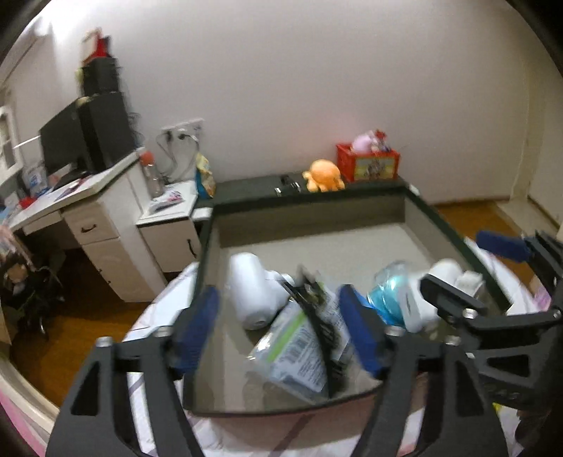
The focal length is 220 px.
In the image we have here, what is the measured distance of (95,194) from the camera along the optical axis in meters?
0.64

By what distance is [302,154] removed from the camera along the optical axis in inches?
46.84

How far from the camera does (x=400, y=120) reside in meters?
1.08

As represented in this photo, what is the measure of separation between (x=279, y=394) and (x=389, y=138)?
56.82 inches

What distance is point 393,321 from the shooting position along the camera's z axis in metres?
0.16

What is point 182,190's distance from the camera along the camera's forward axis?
110.3 cm

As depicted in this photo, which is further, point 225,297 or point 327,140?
point 327,140

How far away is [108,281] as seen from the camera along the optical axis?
910 mm

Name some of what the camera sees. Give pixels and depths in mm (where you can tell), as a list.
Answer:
- wall (299,88): 955 mm
- clip (317,334)
- clear bag (296,348)
- roll (251,291): 168 mm

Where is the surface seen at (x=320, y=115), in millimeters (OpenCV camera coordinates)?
(242, -641, 1056)

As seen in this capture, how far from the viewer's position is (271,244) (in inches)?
11.07

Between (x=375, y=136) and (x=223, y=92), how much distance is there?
0.91 meters

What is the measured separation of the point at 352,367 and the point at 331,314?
5.6 centimetres

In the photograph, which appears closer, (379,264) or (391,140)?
(379,264)

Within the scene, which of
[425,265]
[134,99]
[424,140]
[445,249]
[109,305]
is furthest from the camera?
[424,140]

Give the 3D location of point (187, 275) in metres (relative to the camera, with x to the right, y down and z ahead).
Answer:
(-0.112, 0.055, 0.254)

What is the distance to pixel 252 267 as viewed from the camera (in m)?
0.18

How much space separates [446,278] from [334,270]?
0.13m
